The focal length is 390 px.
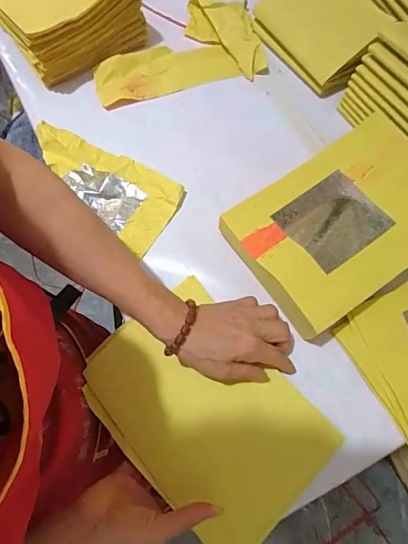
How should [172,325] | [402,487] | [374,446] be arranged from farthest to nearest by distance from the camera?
[402,487] > [374,446] > [172,325]

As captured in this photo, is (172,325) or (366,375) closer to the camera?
(172,325)

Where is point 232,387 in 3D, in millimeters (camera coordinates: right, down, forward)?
(29, 119, 401)

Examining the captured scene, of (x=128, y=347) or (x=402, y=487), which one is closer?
(x=128, y=347)

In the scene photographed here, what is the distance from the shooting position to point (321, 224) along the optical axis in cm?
41.6

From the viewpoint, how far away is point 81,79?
1.817ft

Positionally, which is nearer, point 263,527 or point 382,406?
point 263,527

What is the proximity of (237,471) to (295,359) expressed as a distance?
0.412ft

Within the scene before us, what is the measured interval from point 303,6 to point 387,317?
443 mm

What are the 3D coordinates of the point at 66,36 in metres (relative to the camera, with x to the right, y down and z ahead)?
(-0.171, -0.292, 0.494)

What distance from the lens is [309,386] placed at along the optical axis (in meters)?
0.405

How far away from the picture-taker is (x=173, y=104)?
1.751ft

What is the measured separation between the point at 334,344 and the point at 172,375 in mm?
177

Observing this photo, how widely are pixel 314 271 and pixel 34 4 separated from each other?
0.711 meters

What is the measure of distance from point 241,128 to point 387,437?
1.301 feet

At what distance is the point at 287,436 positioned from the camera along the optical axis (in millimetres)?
385

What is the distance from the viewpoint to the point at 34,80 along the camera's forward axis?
596 mm

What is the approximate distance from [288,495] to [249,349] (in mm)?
146

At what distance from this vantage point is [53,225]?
1.049ft

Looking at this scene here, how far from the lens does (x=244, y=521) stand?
36.0 cm

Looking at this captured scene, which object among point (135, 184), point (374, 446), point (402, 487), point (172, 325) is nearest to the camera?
point (172, 325)

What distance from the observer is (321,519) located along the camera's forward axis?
3.604ft

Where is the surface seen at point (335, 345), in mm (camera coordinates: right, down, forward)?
(141, 79, 421)
